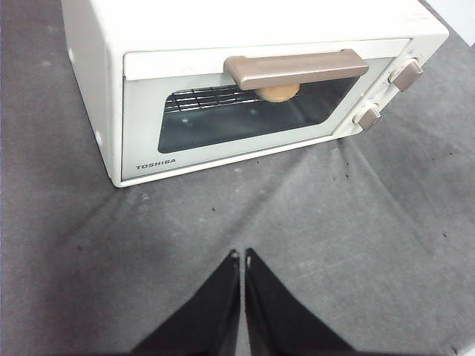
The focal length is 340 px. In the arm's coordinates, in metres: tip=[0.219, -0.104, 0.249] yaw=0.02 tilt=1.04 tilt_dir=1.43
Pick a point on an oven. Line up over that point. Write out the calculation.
Oven: at (245, 82)
Spot straight below the gripper: below the picture
Gap right in the picture ≈ 0.010 m
Gap up in the picture ≈ 0.148 m
Picture right, in the arm's axes = (cos(yaw), sin(yaw)) = (cos(0.02), sin(0.02)) = (1.000, 0.020)
Picture up, in the arm's axes = (-sin(yaw), cos(yaw)) = (-0.020, 1.000)
Move = gap right * picture right + gap up * picture up = 0.010 * (1.000, 0.020) + 0.148 * (-0.020, 1.000) = (0.007, 0.148) m
Target = tip + move = (0.219, -0.104) + (0.007, 0.148) = (0.226, 0.044) m
Distance to move = sqrt(0.007^2 + 0.148^2) = 0.148 m
Already lined up (within 0.02 m)? 0.148 >= 0.02, so no
